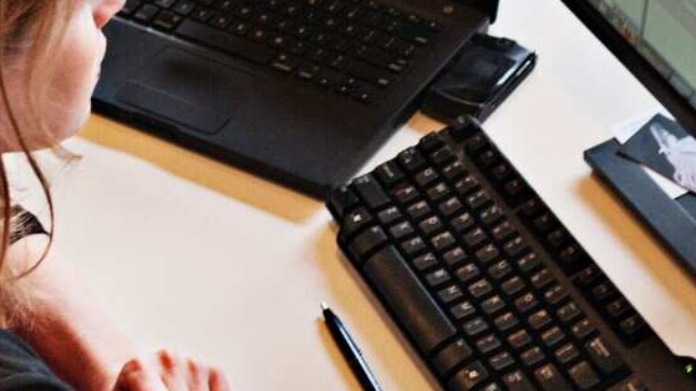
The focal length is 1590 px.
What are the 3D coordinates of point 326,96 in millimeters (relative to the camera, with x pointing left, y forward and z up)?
(19, 1424, 89)

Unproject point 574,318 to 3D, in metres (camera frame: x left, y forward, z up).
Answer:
(-0.17, 1.22, -0.09)

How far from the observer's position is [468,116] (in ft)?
4.54

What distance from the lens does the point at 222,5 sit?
150 cm

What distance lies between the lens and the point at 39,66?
1011mm

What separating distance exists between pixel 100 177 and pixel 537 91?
407 millimetres

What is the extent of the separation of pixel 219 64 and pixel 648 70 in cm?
39

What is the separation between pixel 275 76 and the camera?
1.44 metres

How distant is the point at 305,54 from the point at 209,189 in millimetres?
170

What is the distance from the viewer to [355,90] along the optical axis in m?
1.42

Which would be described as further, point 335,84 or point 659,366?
point 335,84

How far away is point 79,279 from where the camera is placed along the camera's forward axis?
1.28 m

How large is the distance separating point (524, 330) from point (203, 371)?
246mm

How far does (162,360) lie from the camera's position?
1.20 metres

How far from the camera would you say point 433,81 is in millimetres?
1431

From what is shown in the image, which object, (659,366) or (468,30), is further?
(468,30)

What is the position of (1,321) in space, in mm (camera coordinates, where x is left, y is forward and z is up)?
(270, 1234, -99)

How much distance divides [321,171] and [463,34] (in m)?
0.20

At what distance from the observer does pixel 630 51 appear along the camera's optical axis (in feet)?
4.48

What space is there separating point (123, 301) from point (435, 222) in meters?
0.26
